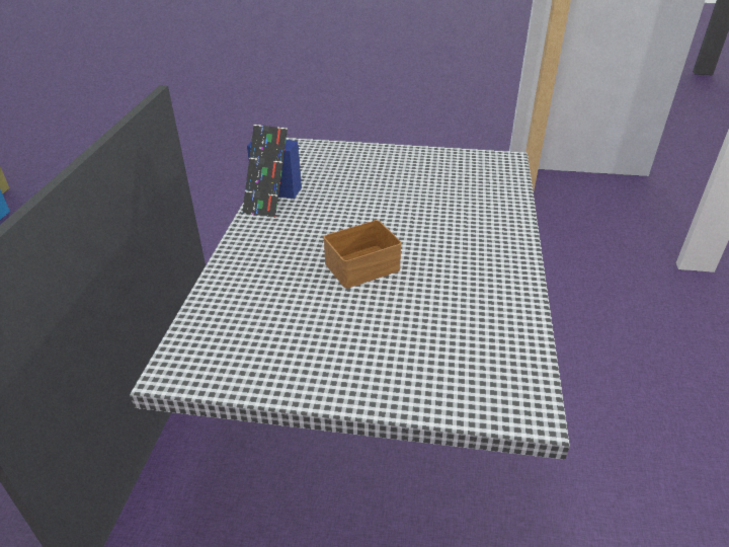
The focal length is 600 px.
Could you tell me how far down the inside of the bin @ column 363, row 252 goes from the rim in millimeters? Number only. 51
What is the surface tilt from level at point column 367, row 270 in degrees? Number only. 90
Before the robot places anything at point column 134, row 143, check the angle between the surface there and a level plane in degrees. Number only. 90
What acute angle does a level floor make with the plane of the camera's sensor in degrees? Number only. 52
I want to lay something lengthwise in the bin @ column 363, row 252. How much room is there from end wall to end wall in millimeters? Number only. 99
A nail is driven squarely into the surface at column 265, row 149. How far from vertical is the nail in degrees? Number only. 55
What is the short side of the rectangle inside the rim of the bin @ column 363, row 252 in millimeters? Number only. 76
